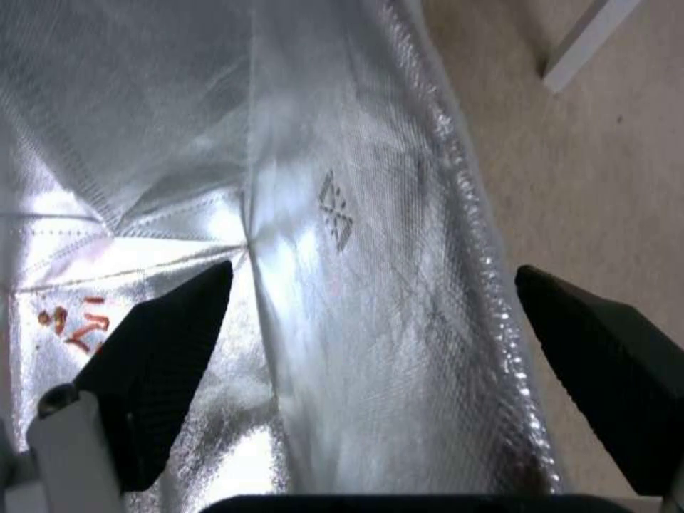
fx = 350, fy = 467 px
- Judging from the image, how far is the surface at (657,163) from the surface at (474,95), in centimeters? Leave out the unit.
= 28.8
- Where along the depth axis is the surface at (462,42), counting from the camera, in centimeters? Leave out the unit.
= 47.2
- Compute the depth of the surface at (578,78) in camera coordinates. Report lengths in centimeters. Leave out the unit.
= 50.6
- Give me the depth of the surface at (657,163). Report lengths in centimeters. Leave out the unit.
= 48.8
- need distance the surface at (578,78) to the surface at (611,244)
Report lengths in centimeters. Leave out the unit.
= 20.4
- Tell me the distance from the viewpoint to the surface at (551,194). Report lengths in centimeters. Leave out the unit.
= 42.8
